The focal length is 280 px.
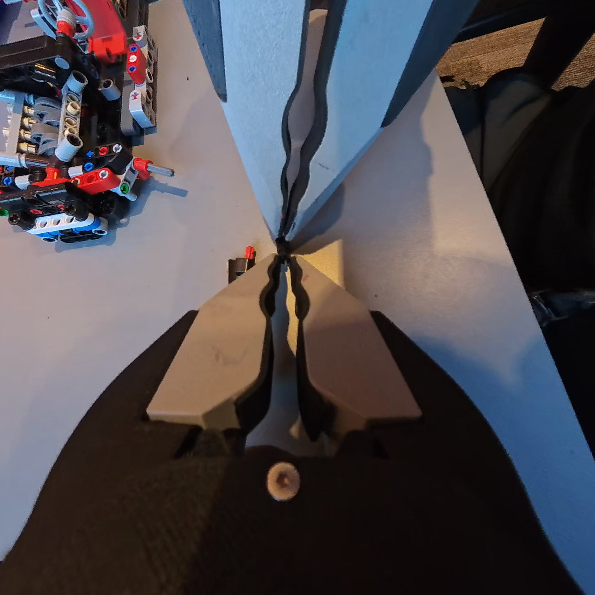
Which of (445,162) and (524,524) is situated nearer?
(524,524)

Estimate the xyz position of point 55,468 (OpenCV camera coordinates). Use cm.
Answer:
(-4.8, 3.3, 5.5)

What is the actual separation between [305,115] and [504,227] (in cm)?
16.4

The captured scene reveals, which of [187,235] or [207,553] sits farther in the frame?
[187,235]

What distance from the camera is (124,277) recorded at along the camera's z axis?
0.160 meters

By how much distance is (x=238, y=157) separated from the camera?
170mm

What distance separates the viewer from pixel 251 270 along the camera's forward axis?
0.380 feet

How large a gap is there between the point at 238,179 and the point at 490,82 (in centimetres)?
27.1

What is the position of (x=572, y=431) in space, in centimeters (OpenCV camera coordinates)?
(11.9, 5.7, 13.1)

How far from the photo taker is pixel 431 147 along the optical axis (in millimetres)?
161

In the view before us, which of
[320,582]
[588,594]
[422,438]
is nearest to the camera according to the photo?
[320,582]

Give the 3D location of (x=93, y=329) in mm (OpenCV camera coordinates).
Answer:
(-116, 17, 156)

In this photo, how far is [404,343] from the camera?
0.086 metres

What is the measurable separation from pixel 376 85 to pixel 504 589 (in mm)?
122

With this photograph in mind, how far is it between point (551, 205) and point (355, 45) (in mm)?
169

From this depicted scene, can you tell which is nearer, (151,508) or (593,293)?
(151,508)

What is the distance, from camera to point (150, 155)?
17.5 centimetres

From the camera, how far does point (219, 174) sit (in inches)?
6.63

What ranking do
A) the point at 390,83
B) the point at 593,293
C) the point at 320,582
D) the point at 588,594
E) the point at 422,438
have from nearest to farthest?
the point at 320,582 < the point at 422,438 < the point at 390,83 < the point at 588,594 < the point at 593,293

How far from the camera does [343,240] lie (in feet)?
0.508

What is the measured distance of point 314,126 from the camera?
0.365 ft

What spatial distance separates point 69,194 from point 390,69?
0.501ft

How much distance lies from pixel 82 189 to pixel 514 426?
0.787ft
